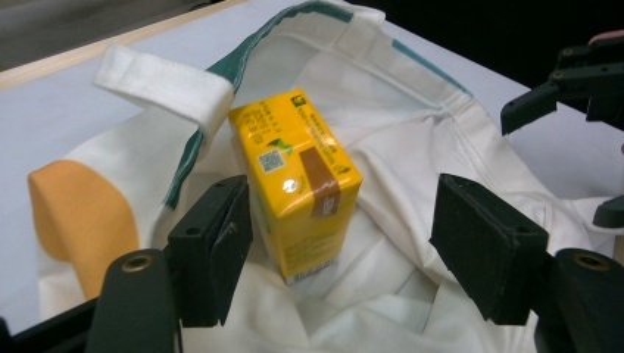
Please tell me the depth of the yellow drink carton @ column 299, row 193 as seen from the camera.
[A] 0.132m [B] 0.057m [C] 0.087m [D] 0.200m
-> A
What's the camera depth reading for the surface at column 86, row 116?
[A] 0.049m [B] 0.156m [C] 0.279m [D] 0.088m
-> C
Could you figure out which of the surface at column 599, row 202 and the surface at column 405, row 88 is farther away?
[A] the surface at column 599, row 202 [B] the surface at column 405, row 88
-> B
Tell me: the surface at column 483, row 109 or the surface at column 197, row 37, which is nearer the camera?
[A] the surface at column 197, row 37 [B] the surface at column 483, row 109
-> B
